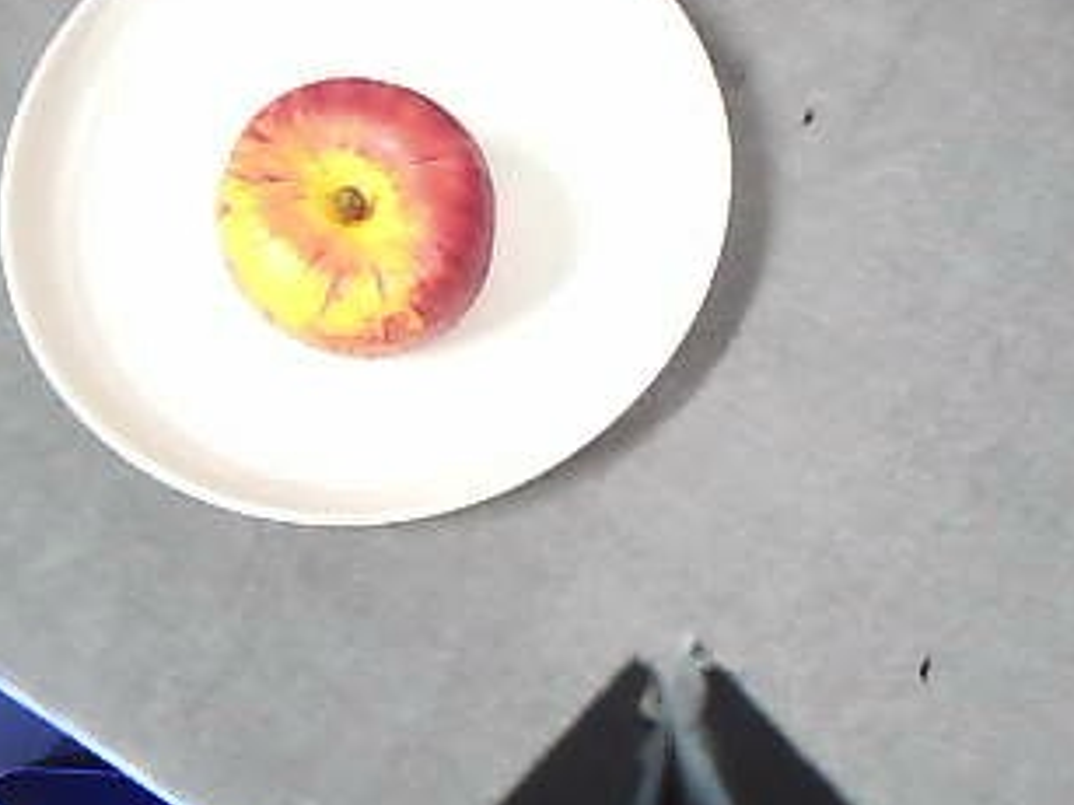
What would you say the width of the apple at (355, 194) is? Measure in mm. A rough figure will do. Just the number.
67
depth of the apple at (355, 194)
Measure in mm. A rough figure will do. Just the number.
393
